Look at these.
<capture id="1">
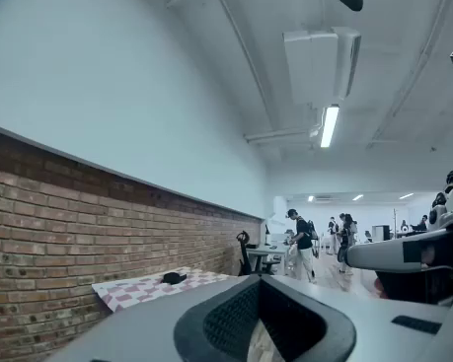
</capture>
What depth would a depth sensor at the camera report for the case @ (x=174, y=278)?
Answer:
roughly 89cm
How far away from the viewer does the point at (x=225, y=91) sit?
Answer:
roughly 208cm
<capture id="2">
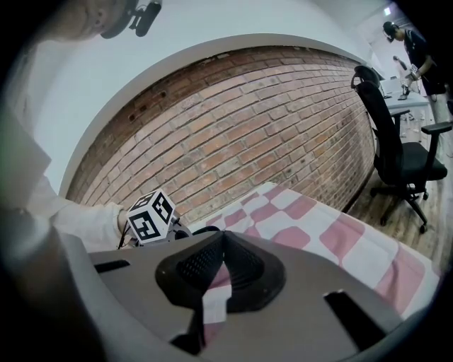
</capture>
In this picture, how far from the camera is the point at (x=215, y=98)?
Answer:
roughly 42cm
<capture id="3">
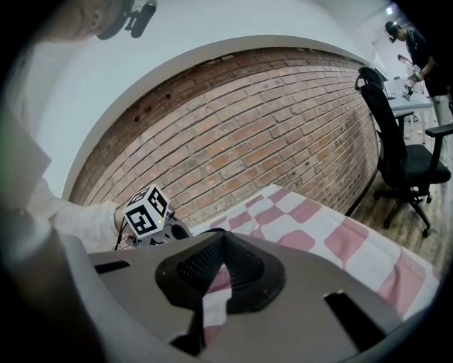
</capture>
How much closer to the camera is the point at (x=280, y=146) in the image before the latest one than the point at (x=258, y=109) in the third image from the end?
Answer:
199cm
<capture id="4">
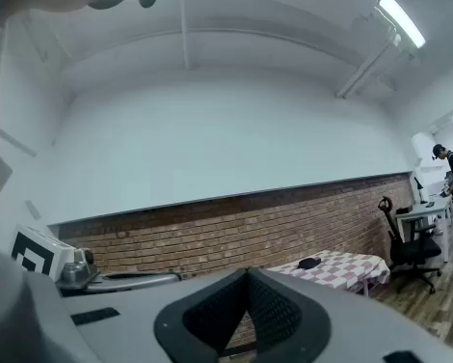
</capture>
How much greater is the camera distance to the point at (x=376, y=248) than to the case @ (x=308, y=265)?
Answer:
roughly 28cm
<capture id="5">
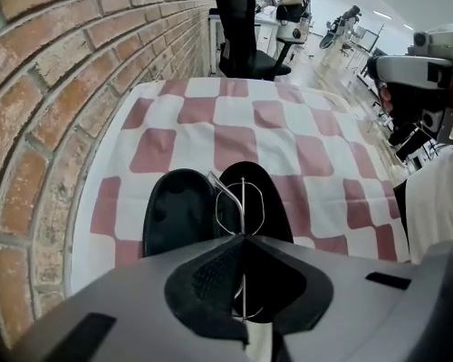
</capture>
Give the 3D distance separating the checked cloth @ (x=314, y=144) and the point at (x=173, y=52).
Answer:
roughly 68cm
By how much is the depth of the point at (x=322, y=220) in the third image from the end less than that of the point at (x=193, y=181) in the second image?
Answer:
29cm
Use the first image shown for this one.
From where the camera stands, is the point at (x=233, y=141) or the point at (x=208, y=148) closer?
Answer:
the point at (x=208, y=148)
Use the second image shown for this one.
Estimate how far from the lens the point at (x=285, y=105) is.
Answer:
roughly 45cm
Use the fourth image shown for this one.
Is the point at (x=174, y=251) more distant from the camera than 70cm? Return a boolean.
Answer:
true
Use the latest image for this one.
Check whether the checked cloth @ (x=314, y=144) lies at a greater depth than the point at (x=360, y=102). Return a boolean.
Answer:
false
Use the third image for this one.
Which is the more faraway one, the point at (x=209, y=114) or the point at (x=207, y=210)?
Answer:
the point at (x=207, y=210)
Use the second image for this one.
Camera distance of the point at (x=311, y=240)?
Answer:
roughly 16cm
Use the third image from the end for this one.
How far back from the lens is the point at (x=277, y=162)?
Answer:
roughly 49cm
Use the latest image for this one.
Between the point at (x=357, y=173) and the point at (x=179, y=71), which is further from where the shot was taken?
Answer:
the point at (x=179, y=71)
